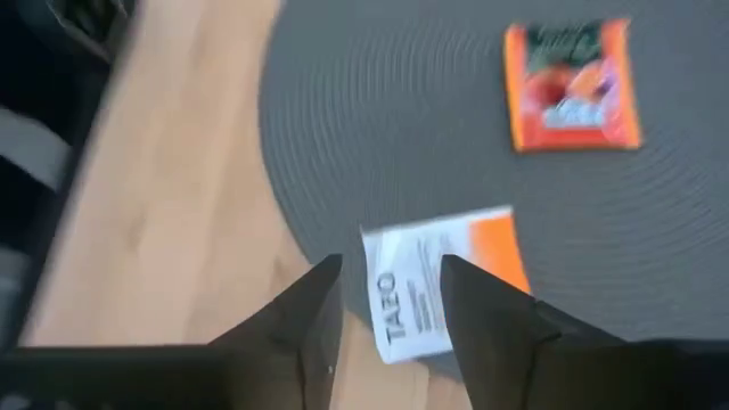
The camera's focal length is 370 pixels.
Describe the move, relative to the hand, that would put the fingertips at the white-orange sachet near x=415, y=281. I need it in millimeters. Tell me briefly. Estimate: 17 millimeters to the right, 46 millimeters down and 68 millimeters forward.
